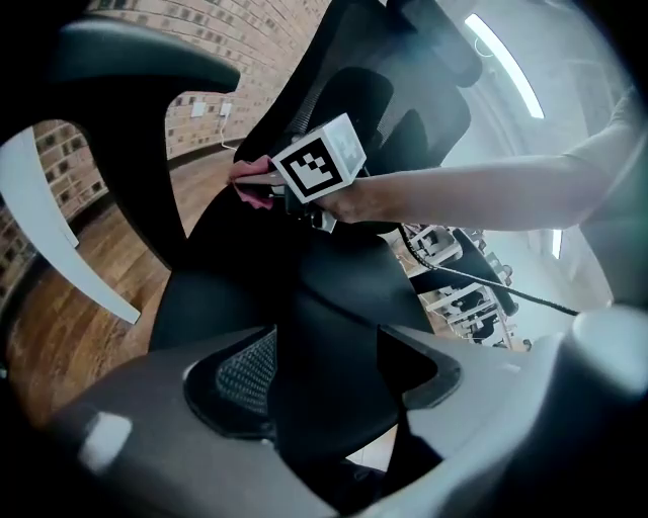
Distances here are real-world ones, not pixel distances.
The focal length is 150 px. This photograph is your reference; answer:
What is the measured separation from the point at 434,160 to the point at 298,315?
0.53m

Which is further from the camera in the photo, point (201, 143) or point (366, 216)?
point (201, 143)

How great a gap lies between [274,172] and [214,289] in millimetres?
166

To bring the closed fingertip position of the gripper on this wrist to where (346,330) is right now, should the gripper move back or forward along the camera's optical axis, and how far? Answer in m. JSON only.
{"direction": "forward", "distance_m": 0.095}

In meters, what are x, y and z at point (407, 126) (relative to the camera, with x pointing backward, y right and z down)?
(-0.278, 0.197, -0.309)

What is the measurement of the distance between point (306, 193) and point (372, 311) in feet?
0.71

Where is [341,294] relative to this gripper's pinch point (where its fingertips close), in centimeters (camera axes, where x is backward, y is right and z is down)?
(-13.0, 1.7, 1.2)

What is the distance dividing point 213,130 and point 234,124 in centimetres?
22.9

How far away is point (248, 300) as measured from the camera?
0.16 m

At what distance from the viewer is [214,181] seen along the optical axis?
2.602 ft

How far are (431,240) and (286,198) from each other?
7.945 feet

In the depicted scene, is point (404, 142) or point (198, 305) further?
point (404, 142)

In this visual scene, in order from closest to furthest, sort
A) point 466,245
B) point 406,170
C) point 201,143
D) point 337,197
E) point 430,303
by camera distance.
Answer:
point 337,197 < point 466,245 < point 406,170 < point 201,143 < point 430,303

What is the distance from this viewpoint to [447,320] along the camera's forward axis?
68.68 inches

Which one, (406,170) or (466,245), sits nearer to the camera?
(466,245)

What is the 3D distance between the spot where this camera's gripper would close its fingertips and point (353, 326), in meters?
0.12

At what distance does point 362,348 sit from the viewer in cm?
19.9

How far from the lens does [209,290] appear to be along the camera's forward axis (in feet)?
0.44

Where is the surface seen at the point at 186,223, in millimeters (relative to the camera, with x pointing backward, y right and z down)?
(-580, -673, -153)

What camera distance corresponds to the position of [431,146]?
320mm

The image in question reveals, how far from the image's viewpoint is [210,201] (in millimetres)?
711

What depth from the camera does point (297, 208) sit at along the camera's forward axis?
0.703 ft

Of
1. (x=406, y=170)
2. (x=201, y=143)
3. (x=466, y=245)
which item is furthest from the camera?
(x=201, y=143)

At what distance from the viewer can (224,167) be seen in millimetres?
910

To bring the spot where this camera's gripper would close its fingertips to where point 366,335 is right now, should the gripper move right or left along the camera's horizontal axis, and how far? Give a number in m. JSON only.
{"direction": "right", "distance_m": 0.054}

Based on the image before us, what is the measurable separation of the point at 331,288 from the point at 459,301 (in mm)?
2386

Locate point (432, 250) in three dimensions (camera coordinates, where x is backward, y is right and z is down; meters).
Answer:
(-2.001, 1.591, -0.063)
